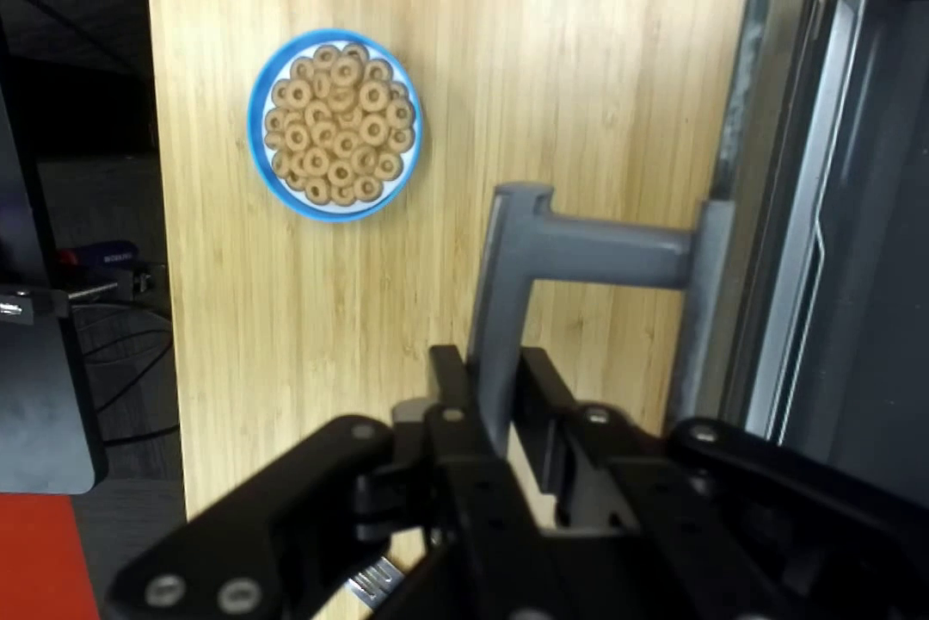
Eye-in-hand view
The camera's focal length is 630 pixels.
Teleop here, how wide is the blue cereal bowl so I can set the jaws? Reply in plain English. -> The blue cereal bowl: about 0.099 meters.
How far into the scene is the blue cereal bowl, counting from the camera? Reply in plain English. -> It's about 0.332 meters away.
